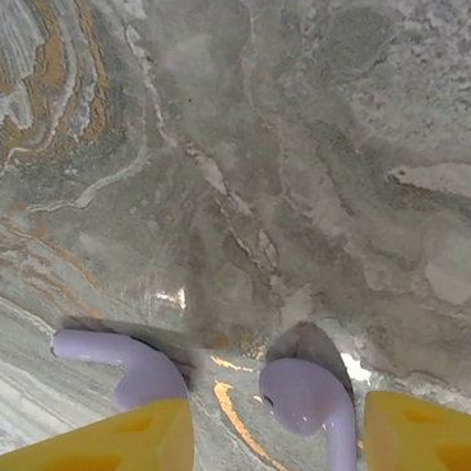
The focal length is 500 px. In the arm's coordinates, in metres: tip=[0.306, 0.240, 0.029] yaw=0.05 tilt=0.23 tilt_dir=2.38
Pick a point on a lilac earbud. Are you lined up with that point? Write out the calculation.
Lilac earbud: at (303, 395)
Going straight down, the gripper lands at: (285, 386)
Gap right in the picture ≈ 0.004 m
Gap up in the picture ≈ -0.001 m
Picture right, in the arm's axes = (cos(yaw), sin(yaw)) = (cos(0.05), sin(0.05)) = (0.999, 0.050)
Picture up, in the arm's axes = (-sin(yaw), cos(yaw)) = (-0.050, 0.999)
Move = gap right × picture right + gap up × picture up = 0.004 × (0.999, 0.050) + (-0.001) × (-0.050, 0.999) = (0.004, -0.001) m
Goal = tip + move = (0.306, 0.240) + (0.004, -0.001) = (0.310, 0.239) m
Distance to move = √(0.004² + (-0.001)²) = 0.004 m
Lined up (within 0.02 m)? 0.004 < 0.02, so yes
